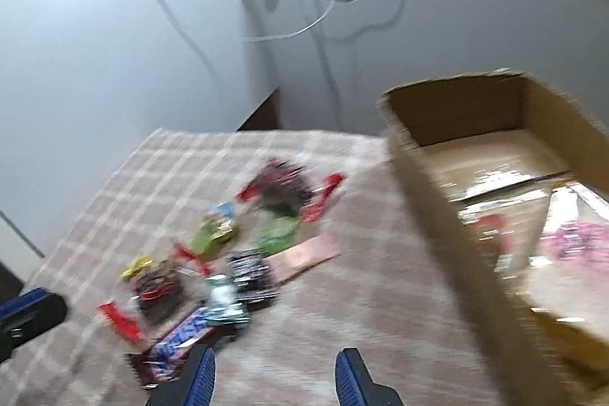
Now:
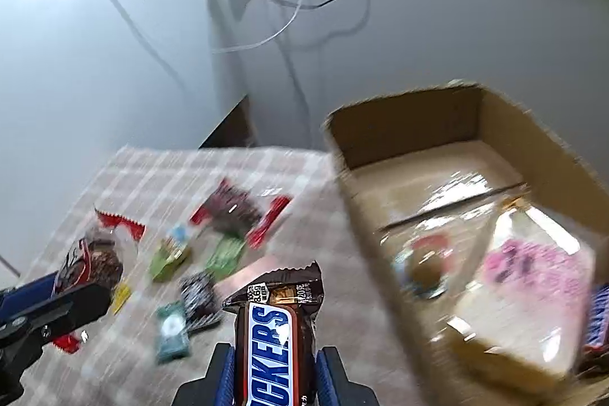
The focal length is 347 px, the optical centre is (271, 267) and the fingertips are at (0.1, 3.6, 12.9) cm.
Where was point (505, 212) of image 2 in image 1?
[558, 194]
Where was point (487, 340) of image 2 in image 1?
[556, 313]
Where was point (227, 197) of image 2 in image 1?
[279, 172]
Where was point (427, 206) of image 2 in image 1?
[481, 188]
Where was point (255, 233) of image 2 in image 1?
[309, 209]
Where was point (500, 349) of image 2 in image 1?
[569, 321]
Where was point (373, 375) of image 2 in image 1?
[439, 355]
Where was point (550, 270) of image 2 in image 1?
out of view
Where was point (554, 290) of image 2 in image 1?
out of view
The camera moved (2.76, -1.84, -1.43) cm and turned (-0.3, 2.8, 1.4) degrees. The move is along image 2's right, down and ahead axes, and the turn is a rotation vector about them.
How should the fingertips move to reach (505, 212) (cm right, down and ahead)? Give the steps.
Match in image 1: (558, 194)
Lens distortion: too large to triangulate
Estimated depth ~ 18.8 cm
Right of the camera ~ 15.3 cm
Down from the camera ~ -3.7 cm
Offset = (right, down, depth) - fingertips = (15.3, -3.7, 18.8) - (0.1, 3.6, 12.9) = (15.2, -7.3, 5.9) cm
Between the fingers? no
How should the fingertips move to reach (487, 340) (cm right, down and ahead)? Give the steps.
Match in image 1: (556, 313)
Lens distortion: too large to triangulate
Estimated depth ~ 15.0 cm
Right of the camera ~ 11.0 cm
Down from the camera ~ 3.7 cm
Offset = (right, down, depth) - fingertips = (11.0, 3.7, 15.0) - (0.1, 3.6, 12.9) = (10.9, 0.1, 2.1) cm
Between the fingers? no
